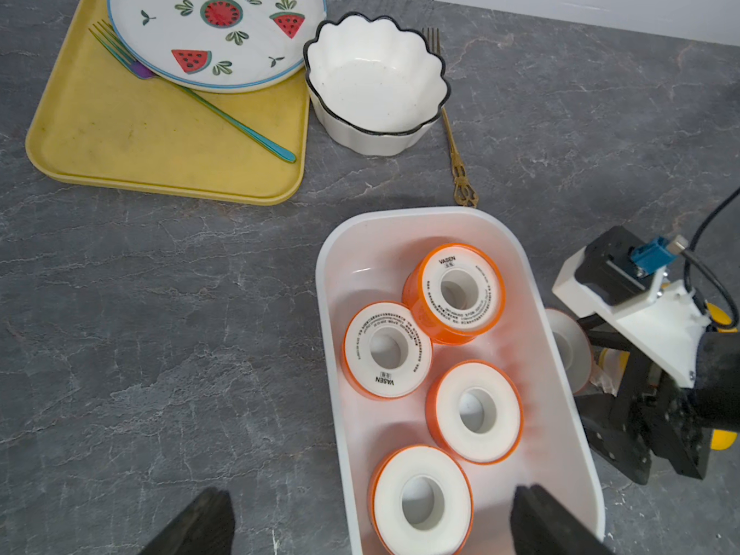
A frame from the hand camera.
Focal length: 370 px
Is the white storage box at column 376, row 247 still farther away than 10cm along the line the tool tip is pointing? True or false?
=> True.
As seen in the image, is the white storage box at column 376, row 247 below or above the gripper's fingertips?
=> Above.
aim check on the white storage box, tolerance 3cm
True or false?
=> True.
